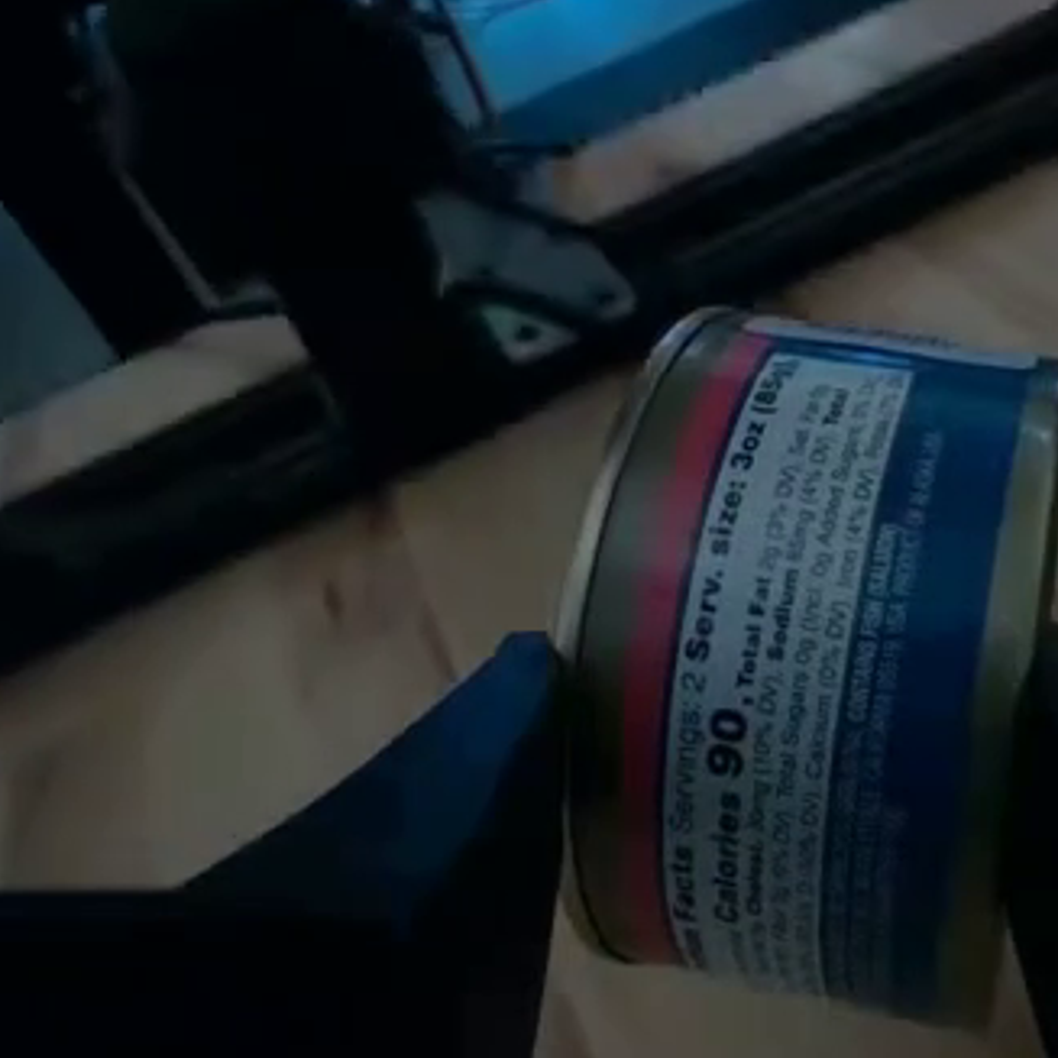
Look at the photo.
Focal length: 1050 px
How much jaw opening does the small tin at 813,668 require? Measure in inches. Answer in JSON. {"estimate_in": 1.6}
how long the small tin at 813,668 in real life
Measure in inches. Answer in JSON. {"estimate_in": 2.7}
